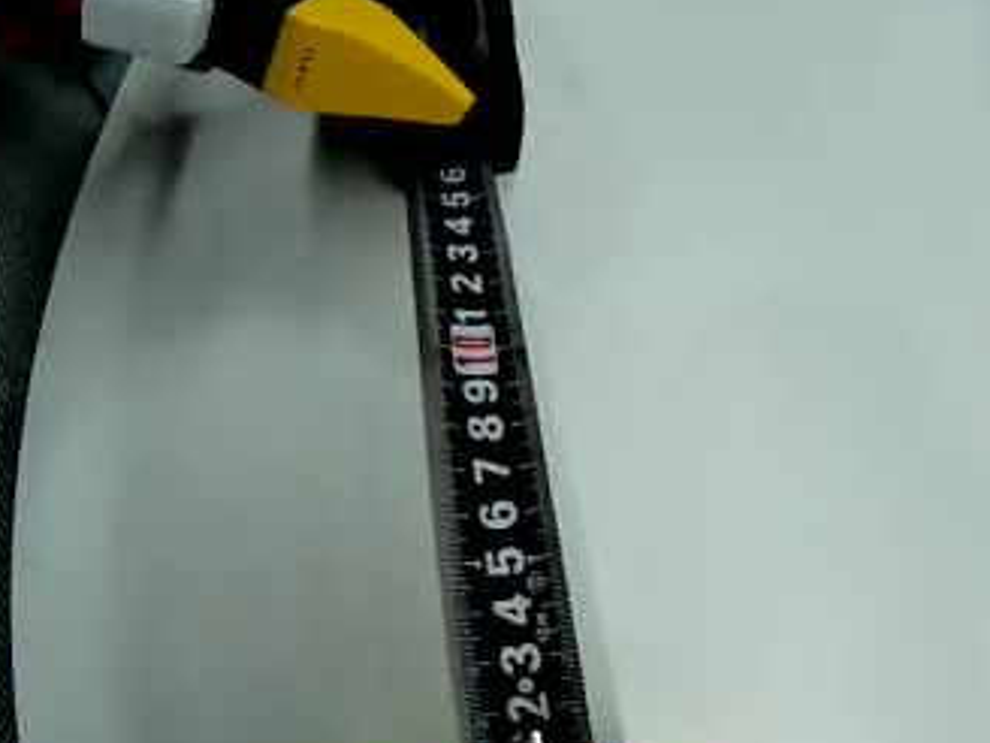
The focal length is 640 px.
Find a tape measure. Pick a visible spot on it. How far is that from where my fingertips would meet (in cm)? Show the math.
Where the fingertips would meet: pixel (563, 737), depth ≈ 12.5 cm
Tape measure: pixel (508, 596), depth ≈ 11.9 cm
Ahead = object depth - fingertip depth = 11.9 - 12.5 = -0.6 cm
Right of the fingertips ≈ -1.1 cm
Down from the fingertips ≈ -3.3 cm
Total distance = sqrt(ahead^2 + right^2 + down^2) = sqrt((-0.6)^2 + (-1.1)^2 + (-3.3)^2) = 3.5 cm
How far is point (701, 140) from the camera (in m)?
0.182
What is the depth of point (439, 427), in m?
0.136
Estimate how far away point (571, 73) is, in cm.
19.4
